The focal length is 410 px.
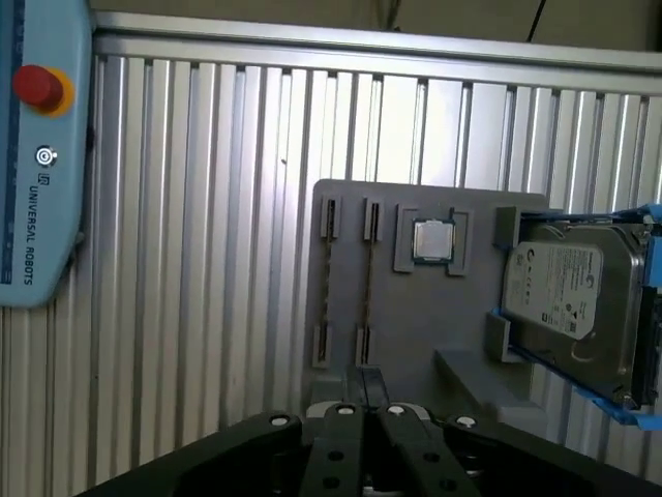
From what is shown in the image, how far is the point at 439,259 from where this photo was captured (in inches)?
13.66

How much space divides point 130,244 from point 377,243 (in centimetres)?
21.7

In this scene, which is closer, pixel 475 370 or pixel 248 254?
pixel 475 370

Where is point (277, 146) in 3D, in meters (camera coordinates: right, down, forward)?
(-0.047, -0.093, 0.356)

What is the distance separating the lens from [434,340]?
14.26 inches

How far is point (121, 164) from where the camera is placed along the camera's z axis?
356 mm

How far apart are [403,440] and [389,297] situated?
10.50 inches

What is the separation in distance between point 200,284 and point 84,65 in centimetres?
19.5

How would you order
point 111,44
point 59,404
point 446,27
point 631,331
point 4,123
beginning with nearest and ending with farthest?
point 631,331
point 4,123
point 111,44
point 59,404
point 446,27

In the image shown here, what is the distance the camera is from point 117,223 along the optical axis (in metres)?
0.359

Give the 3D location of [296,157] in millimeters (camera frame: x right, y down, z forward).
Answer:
(-31, -83, 357)

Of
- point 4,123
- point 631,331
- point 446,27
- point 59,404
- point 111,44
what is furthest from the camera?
point 446,27

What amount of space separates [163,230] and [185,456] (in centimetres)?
30.6

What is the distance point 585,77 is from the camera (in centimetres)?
35.4

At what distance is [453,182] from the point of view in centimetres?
35.8

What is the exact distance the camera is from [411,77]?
1.160 feet

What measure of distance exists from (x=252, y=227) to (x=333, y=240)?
0.073m

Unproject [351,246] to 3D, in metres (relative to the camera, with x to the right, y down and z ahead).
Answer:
(0.017, -0.006, 0.354)

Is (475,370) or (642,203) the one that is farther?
(642,203)

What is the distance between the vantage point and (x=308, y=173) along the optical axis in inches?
14.09

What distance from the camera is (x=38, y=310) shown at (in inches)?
14.30

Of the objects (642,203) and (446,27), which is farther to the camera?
(446,27)

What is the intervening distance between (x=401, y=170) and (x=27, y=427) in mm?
413
